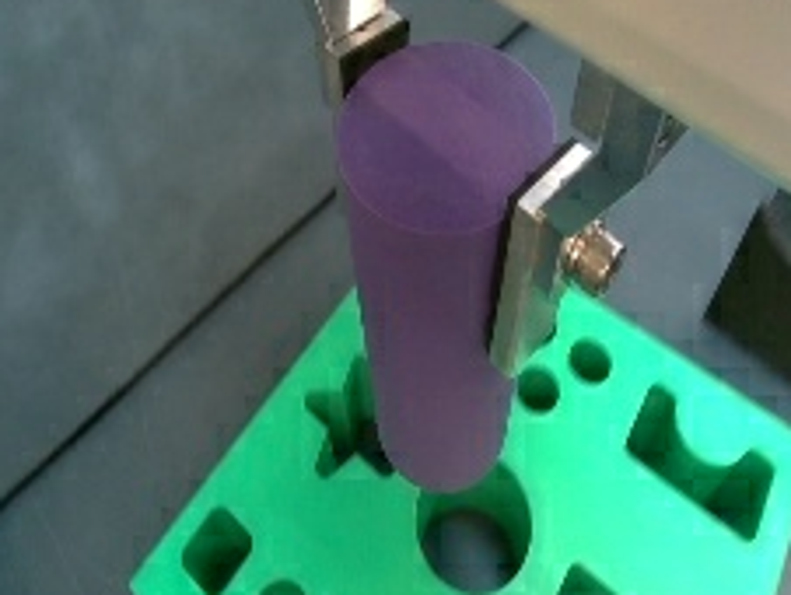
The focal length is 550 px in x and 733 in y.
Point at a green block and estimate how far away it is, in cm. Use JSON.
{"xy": [649, 512], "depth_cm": 24.8}
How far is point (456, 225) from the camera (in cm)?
11.1
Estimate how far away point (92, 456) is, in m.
0.328
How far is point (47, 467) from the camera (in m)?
0.326
